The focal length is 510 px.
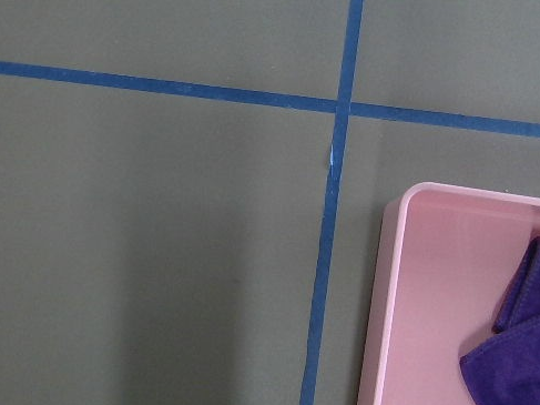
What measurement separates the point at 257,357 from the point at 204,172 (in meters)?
0.14

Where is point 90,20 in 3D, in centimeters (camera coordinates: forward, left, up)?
(39.1, 13.8, 14.0)

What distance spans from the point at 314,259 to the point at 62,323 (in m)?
0.20

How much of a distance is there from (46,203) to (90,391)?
14.6cm

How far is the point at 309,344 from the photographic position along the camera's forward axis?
38.8 cm

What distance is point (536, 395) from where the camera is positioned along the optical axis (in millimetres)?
363

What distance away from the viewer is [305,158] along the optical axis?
1.263ft

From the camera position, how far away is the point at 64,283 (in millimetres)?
397

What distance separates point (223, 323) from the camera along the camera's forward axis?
39.1 centimetres

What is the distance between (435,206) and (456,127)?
0.203 ft

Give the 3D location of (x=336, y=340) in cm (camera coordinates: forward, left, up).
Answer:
(38.7, -5.0, -10.2)

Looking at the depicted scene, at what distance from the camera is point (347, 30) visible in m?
0.38

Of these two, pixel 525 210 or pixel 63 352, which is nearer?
pixel 525 210

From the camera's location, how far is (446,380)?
38.0cm

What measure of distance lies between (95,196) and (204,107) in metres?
0.11

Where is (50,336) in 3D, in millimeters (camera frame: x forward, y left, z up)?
(398, 166, -102)

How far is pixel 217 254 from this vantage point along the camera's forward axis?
1.281 feet

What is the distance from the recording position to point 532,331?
35.6 centimetres

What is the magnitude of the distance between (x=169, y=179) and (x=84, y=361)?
15.1 centimetres

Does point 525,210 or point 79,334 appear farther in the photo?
point 79,334
